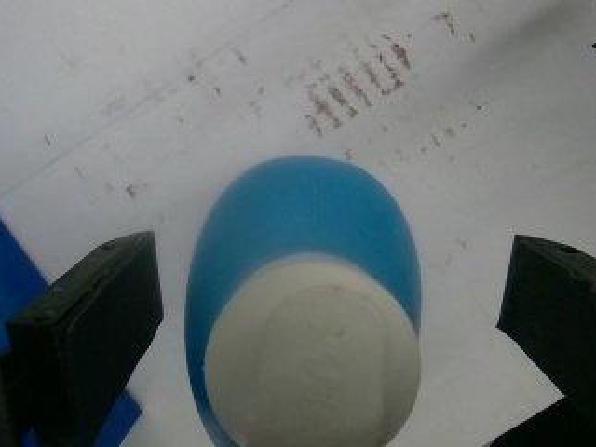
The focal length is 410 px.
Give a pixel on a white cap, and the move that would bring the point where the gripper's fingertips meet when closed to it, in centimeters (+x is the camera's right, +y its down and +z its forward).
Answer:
[313, 364], offset (-0.5, 1.0, -6.2)

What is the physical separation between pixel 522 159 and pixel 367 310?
0.785 feet

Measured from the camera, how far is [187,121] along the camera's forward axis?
0.785 ft

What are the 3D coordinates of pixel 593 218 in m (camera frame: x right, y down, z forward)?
(0.183, -0.003, 0.252)

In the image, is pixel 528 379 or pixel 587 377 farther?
pixel 528 379

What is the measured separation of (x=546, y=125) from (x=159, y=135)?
234mm

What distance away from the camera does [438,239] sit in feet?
0.824

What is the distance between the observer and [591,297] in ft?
0.231

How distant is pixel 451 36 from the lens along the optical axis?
0.241 meters

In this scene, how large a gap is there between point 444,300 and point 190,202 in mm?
168

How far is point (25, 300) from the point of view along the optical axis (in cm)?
21.6

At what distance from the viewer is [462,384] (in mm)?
260

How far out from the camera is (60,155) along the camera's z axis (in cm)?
23.8

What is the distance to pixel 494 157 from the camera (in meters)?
0.247

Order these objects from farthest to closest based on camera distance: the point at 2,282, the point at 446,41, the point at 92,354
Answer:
the point at 446,41 → the point at 2,282 → the point at 92,354

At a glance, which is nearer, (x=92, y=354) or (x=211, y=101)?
(x=92, y=354)

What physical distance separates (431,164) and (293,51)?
107 millimetres

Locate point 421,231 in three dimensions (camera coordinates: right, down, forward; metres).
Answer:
(0.076, 0.005, 0.250)
